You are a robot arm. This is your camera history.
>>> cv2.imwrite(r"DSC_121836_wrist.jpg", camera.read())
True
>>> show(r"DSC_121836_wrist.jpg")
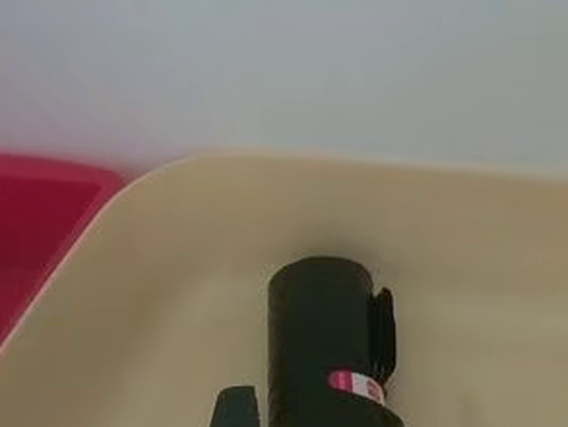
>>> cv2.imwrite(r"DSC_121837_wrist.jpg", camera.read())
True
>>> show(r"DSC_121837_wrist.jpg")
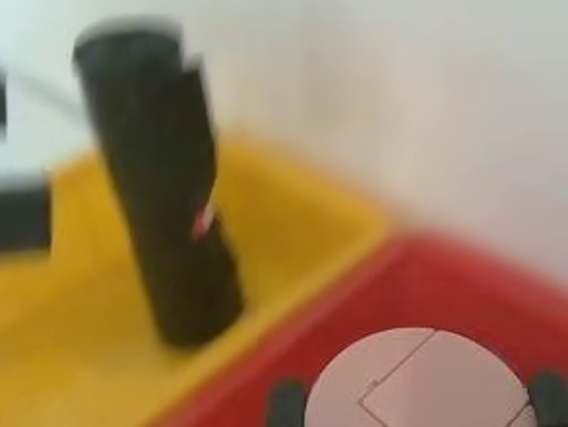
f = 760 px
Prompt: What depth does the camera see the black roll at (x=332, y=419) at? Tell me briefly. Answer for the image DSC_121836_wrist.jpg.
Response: About 26.5cm.

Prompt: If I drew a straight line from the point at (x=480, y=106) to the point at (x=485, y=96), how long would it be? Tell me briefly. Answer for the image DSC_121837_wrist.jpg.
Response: Approximately 0.6cm.

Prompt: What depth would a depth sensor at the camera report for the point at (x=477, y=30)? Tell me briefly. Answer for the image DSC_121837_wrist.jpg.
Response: Roughly 32.0cm from the viewpoint.

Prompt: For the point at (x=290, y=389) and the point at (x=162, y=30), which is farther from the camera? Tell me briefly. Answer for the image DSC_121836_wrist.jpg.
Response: That would be the point at (x=162, y=30).

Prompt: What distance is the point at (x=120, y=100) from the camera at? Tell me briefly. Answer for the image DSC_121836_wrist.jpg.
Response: It's roughly 38.3cm from the lens.

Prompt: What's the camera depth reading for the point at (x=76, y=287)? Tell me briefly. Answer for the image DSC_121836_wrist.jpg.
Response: Estimated at 30.9cm.

